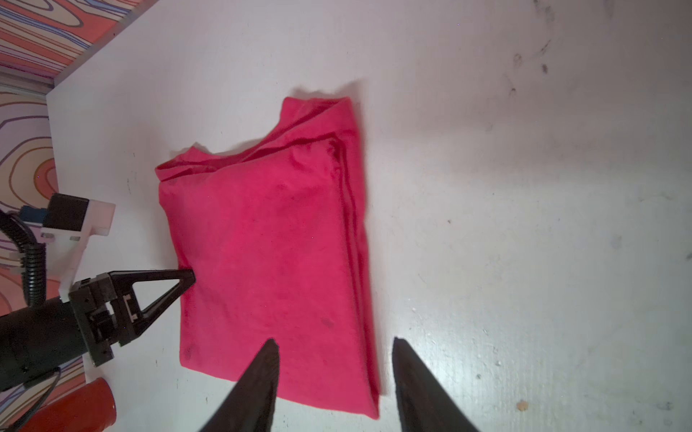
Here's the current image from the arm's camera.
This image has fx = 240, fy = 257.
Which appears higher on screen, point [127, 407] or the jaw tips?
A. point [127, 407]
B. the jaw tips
B
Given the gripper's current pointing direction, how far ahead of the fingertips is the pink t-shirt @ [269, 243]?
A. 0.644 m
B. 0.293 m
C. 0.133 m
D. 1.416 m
C
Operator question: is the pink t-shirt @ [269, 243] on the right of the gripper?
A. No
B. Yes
A
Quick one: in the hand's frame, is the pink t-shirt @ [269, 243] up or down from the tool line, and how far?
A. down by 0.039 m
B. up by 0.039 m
A
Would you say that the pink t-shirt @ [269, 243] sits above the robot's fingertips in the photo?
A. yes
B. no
A
